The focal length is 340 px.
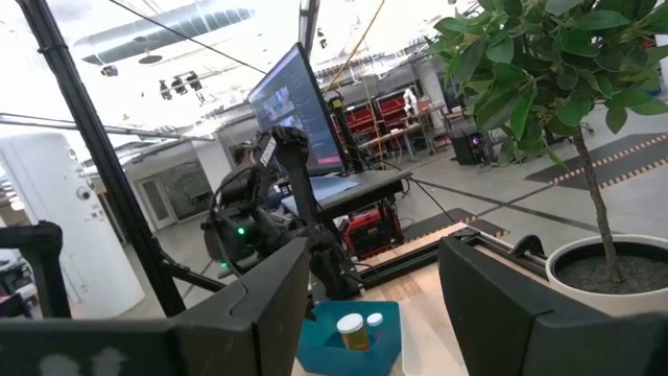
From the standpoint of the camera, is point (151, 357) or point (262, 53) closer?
point (151, 357)

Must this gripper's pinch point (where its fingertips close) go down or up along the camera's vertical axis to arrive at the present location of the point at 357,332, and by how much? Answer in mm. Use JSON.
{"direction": "down", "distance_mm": 218}

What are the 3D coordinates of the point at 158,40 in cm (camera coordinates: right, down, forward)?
(-193.5, -162.2, 358.7)

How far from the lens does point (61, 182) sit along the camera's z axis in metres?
3.890

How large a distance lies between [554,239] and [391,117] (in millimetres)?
3628

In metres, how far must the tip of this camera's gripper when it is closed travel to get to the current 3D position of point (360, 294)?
0.754

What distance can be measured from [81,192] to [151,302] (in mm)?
1606

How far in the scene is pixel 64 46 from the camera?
696mm

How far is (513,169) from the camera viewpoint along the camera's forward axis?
4689 millimetres

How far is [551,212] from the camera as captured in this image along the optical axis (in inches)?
119.32

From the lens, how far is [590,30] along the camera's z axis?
26.2cm

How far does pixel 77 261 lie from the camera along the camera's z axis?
382.9cm

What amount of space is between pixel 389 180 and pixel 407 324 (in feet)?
2.590

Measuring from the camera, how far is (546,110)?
308mm

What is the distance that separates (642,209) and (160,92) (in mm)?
5453

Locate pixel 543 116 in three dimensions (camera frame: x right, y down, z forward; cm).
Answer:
(19.4, -7.1, 31.7)

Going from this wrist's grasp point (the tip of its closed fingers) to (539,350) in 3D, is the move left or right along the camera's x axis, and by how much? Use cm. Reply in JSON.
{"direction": "right", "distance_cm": 2.4}

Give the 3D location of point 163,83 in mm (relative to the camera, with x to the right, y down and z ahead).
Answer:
(-2417, -1495, 4625)

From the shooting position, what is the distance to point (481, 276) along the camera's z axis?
76 millimetres

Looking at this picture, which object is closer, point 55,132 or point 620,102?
point 620,102

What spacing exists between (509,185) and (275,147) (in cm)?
405.0

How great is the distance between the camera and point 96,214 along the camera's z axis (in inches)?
165.75

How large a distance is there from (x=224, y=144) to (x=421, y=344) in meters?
5.065

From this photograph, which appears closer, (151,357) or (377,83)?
(151,357)

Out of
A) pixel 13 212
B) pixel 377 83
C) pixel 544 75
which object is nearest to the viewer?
pixel 544 75

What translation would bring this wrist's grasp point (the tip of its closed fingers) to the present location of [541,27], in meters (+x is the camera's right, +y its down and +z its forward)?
(0.160, -0.156, 0.172)

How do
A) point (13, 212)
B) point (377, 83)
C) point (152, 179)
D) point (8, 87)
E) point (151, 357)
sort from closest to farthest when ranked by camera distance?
1. point (151, 357)
2. point (8, 87)
3. point (13, 212)
4. point (152, 179)
5. point (377, 83)
